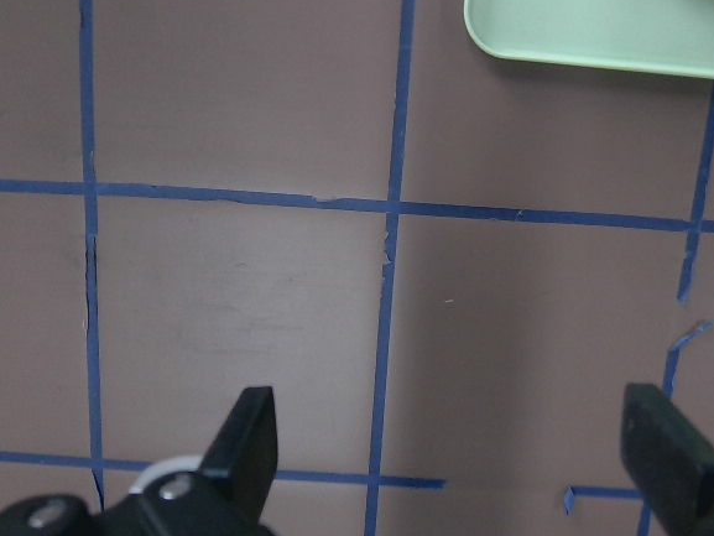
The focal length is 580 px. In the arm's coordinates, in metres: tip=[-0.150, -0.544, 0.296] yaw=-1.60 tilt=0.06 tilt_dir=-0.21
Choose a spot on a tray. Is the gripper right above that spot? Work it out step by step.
Tray: pixel (688, 19)
Going straight down, the gripper lands at: (425, 248)
Offset right in the picture: about 0.195 m
Offset up in the picture: about 0.169 m
Picture right, in the arm's axes = (cos(yaw), sin(yaw)) = (cos(-1.60), sin(-1.60)) = (-0.029, -1.000)
Picture up, in the arm's axes = (-sin(yaw), cos(yaw)) = (1.000, -0.029)
Move = offset right * picture right + offset up * picture up = 0.195 * (-0.029, -1.000) + 0.169 * (1.000, -0.029) = (0.163, -0.200) m
Target = tip + move = (-0.150, -0.544) + (0.163, -0.200) = (0.013, -0.744) m
Distance to move = sqrt(0.163^2 + (-0.200)^2) = 0.258 m
Lined up (within 0.02 m)? 0.258 >= 0.02, so no
